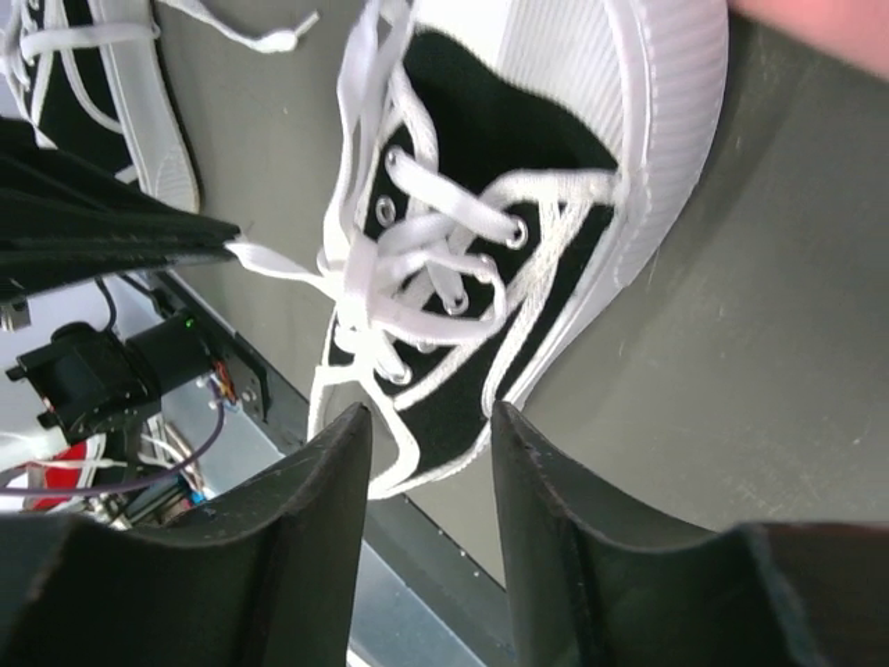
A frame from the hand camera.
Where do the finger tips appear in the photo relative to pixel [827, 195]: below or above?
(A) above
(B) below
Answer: (B)
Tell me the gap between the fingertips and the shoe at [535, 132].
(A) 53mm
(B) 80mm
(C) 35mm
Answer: (B)
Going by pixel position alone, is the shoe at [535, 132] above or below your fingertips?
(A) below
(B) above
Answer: (B)
